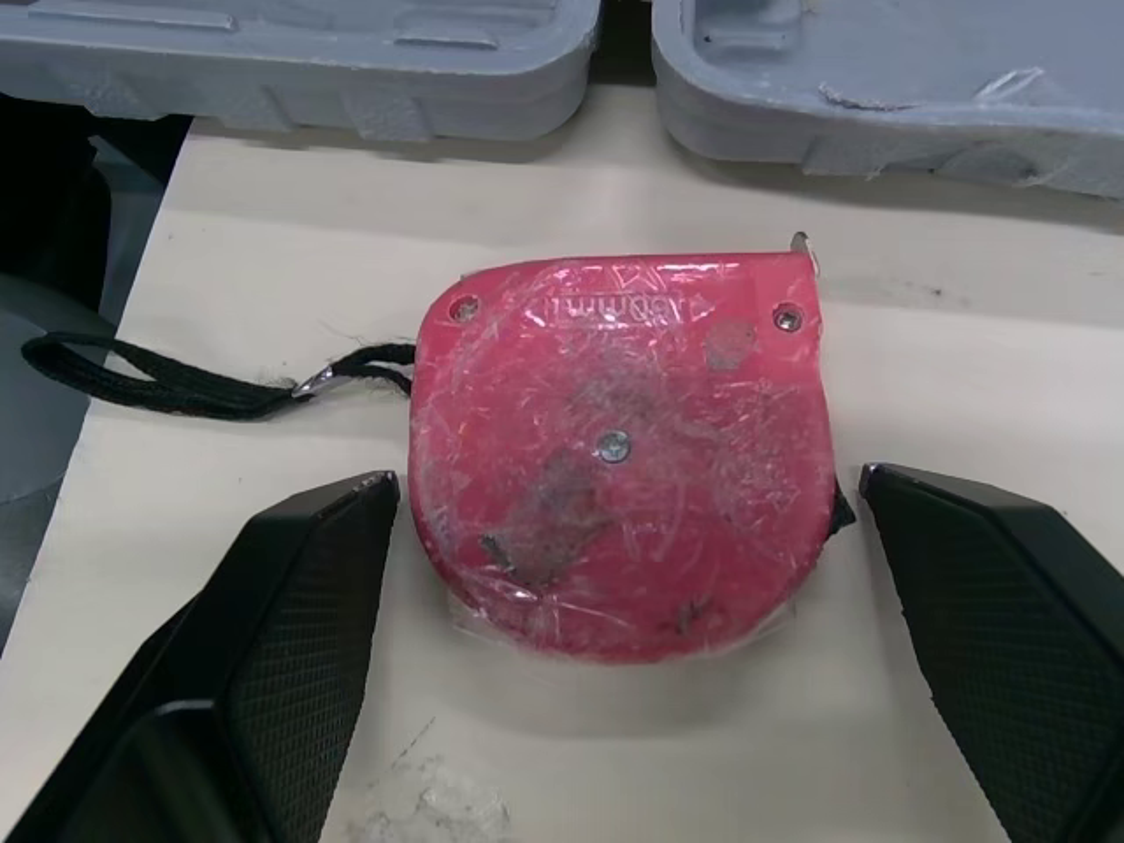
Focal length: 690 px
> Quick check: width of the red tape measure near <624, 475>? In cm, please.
5.4 centimeters.
